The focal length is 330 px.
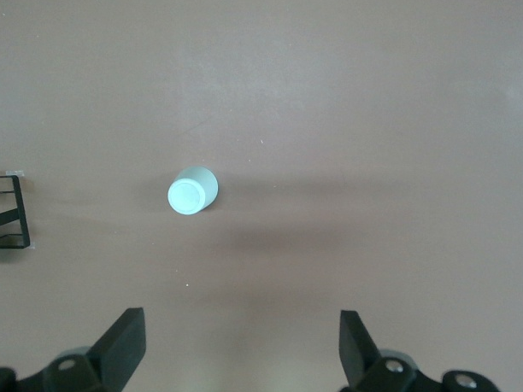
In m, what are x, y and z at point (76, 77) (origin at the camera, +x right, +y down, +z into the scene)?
(-0.304, -0.193, 0.544)

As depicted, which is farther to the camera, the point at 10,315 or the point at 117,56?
the point at 10,315

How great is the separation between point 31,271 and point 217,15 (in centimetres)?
56.4

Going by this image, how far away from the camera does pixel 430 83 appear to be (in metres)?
0.536

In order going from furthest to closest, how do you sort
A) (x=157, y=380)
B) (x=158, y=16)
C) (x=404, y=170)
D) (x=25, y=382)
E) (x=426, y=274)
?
(x=157, y=380) > (x=426, y=274) > (x=404, y=170) > (x=158, y=16) > (x=25, y=382)

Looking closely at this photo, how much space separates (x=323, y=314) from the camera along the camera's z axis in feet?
2.053

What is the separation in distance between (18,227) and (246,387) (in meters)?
0.526

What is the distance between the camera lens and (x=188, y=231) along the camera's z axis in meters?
0.596

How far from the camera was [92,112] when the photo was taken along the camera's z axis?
21.87 inches

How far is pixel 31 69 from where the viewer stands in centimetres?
54.2

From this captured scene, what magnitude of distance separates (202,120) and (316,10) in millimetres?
252

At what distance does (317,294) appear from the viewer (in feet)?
2.026

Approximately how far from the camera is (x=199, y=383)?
0.662 m

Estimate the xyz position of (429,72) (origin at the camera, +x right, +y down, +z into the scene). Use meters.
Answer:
(0.275, -0.203, 0.533)

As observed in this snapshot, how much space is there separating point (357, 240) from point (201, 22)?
451mm

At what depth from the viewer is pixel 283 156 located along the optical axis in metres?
0.565

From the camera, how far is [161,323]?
63.6cm

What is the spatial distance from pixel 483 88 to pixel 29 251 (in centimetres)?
84.5

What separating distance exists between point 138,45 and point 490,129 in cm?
60.1

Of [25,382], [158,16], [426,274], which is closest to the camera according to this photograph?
[25,382]

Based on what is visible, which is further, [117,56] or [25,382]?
[117,56]

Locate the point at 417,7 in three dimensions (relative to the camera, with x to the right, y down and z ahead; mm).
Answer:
(247, -298, 513)

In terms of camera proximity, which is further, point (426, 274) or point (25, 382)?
point (426, 274)
